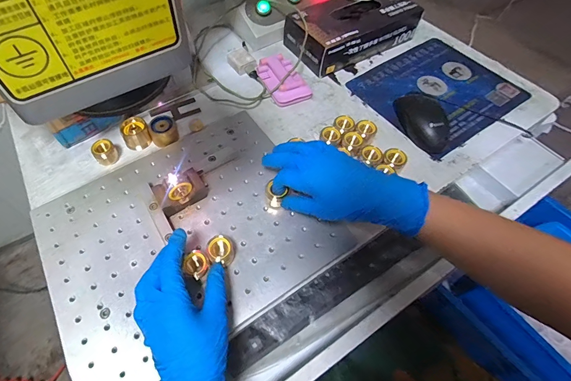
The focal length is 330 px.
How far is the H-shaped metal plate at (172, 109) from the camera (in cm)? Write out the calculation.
Edges: (149, 114), (196, 101)
True size ≈ 8.2 cm
Size in the image = sqrt((196 - 149)^2 + (114 - 101)^2) = 49 px
Distance = focal length * true size / size in the image = 330 * 8.2 / 49 = 55.2 cm
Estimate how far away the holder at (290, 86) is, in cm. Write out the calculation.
Edges: (268, 56), (297, 103)
True size ≈ 9.8 cm
Size in the image = sqrt((297 - 268)^2 + (103 - 56)^2) = 55 px
Distance = focal length * true size / size in the image = 330 * 9.8 / 55 = 58.8 cm
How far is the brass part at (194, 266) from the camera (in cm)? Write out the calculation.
Edges: (196, 249), (196, 280)
True size ≈ 3.5 cm
Size in the image = 280 - 249 = 31 px
Distance = focal length * true size / size in the image = 330 * 3.5 / 31 = 37.3 cm
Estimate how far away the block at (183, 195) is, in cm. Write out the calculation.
Edges: (158, 203), (204, 179)
True size ≈ 6.8 cm
Size in the image = sqrt((204 - 158)^2 + (203 - 179)^2) = 52 px
Distance = focal length * true size / size in the image = 330 * 6.8 / 52 = 43.2 cm
